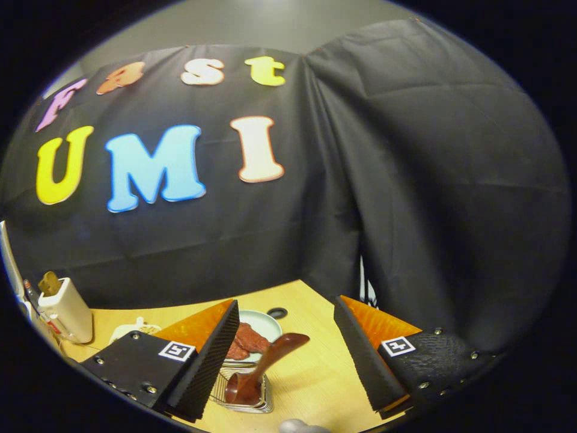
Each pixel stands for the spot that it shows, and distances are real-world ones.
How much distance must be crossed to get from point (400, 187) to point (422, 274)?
0.357 meters

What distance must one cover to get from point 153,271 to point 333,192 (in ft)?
2.425

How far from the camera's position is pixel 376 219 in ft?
2.132

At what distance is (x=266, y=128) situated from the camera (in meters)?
0.697

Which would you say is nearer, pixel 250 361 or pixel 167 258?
pixel 250 361

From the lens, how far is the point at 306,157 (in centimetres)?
74.8

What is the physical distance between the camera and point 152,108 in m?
0.471

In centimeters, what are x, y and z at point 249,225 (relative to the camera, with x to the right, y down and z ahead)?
(-13.3, 3.4, 65.5)

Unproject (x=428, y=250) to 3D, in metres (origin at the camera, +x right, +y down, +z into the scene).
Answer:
(0.480, 0.128, 0.526)

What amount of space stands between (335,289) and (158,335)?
77.1 centimetres

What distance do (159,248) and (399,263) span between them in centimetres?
81.4

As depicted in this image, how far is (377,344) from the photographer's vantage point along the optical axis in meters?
0.068

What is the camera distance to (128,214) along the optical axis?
1.507 feet

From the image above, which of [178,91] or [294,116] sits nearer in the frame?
[178,91]

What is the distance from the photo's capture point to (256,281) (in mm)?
658

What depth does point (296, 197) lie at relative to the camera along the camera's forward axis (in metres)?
0.720

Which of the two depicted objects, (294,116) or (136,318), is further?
(294,116)
